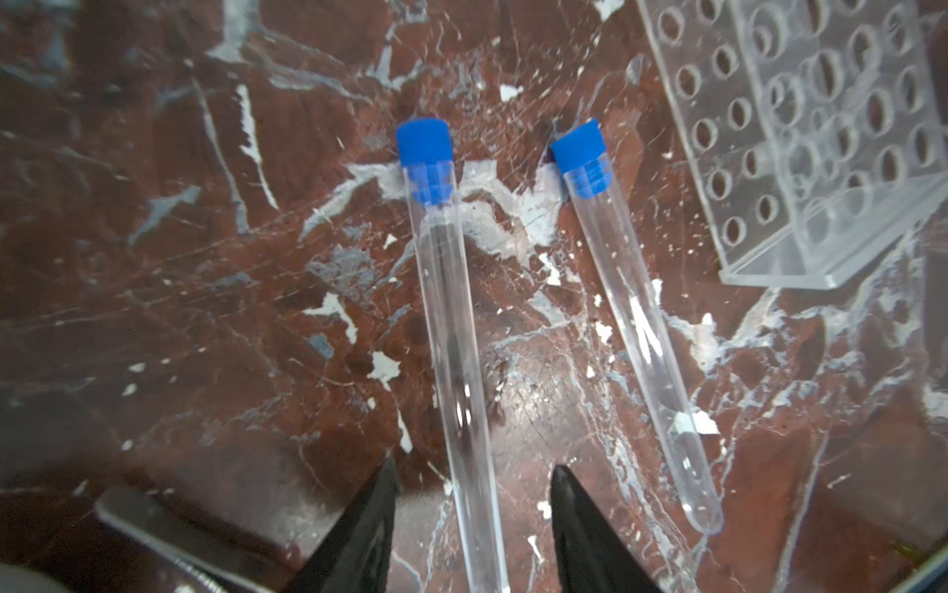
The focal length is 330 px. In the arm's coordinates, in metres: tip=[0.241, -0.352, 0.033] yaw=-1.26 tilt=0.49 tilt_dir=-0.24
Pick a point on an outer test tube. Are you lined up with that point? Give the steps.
Outer test tube: at (580, 155)
Spot straight below the gripper: (451, 447)
Gap right in the image ~ 0.039 m
Gap up in the image ~ 0.091 m
Image right, in the arm's axes = (cos(yaw), sin(yaw)) = (cos(-1.26), sin(-1.26)) = (0.306, -0.952)
Image up, in the arm's axes = (-sin(yaw), cos(yaw)) = (0.952, 0.306)
Move = gap right * image right + gap up * image up = 0.039 * (0.306, -0.952) + 0.091 * (0.952, 0.306) = (0.099, -0.009) m
Goal = tip + move = (0.241, -0.352) + (0.099, -0.009) = (0.340, -0.361) m
Length of the move = sqrt(0.099**2 + (-0.009)**2) = 0.099 m
Lined up (within 0.02 m)? 0.099 >= 0.02, so no
